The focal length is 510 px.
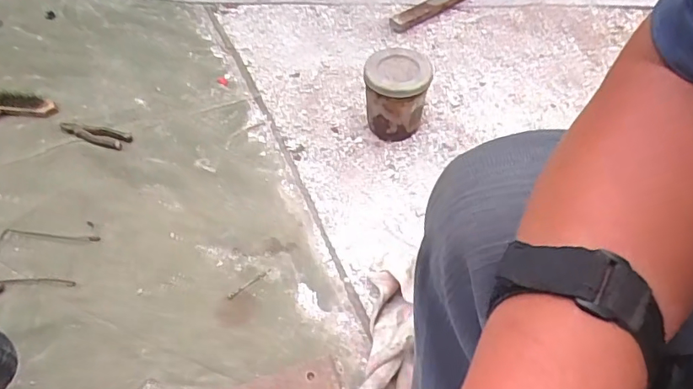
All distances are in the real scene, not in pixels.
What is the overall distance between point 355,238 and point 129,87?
63.6 centimetres

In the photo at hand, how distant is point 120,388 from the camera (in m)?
0.715

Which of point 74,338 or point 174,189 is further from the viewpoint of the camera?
point 174,189

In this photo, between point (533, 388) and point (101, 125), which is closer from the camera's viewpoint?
point (533, 388)

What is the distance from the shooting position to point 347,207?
937mm

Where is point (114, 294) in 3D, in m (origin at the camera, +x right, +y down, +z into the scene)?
(-0.365, 0.157, 0.808)

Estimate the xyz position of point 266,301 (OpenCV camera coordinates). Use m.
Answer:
(-0.122, 0.165, 0.789)

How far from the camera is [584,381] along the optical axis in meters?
0.179

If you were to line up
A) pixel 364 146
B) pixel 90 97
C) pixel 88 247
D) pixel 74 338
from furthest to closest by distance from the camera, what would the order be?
pixel 90 97 > pixel 364 146 > pixel 88 247 > pixel 74 338

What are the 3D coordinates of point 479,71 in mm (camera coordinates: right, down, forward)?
(292, -270, 1131)

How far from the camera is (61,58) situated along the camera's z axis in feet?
3.959

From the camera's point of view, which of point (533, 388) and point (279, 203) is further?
point (279, 203)

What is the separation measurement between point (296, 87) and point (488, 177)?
2.943 feet

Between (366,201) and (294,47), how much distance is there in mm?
491

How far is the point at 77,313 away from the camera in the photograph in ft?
2.561

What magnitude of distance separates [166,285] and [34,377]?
0.213 meters

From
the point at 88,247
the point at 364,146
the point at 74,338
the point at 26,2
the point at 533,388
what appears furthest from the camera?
the point at 26,2

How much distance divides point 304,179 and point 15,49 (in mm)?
819

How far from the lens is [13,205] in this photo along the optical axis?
3.040 ft

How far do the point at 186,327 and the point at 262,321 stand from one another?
113 mm

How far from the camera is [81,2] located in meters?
1.375

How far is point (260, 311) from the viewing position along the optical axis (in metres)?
0.781

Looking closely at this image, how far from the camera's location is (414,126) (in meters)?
1.013
